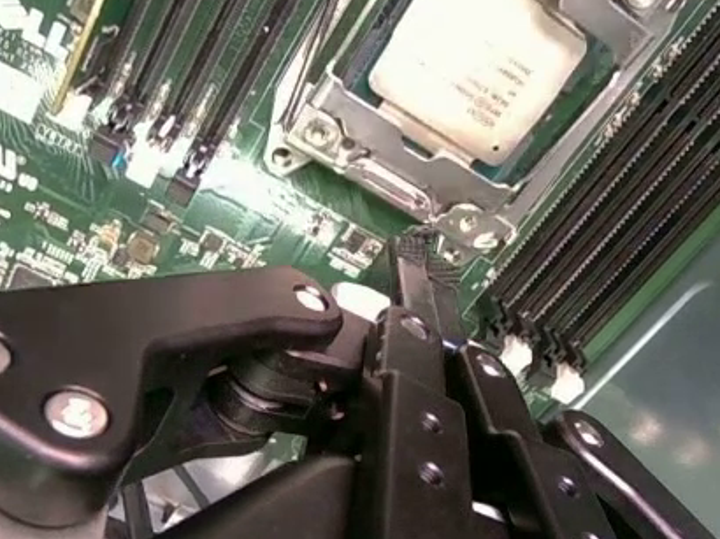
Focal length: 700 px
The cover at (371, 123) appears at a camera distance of 18 cm.
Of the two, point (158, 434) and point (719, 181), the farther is point (719, 181).
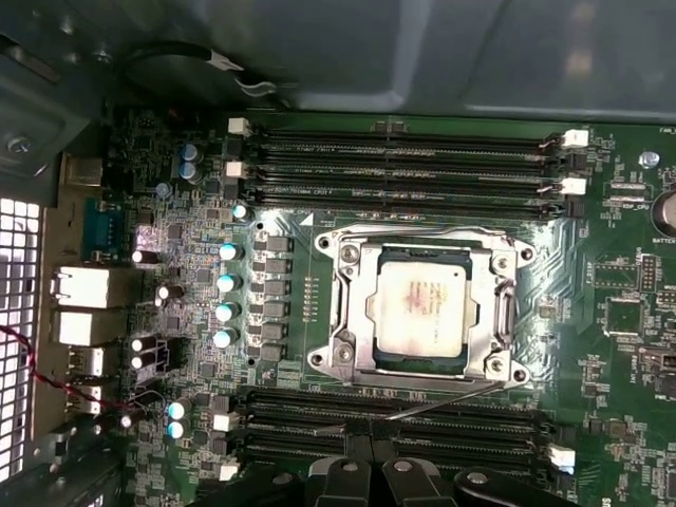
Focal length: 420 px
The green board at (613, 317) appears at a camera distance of 19 cm.
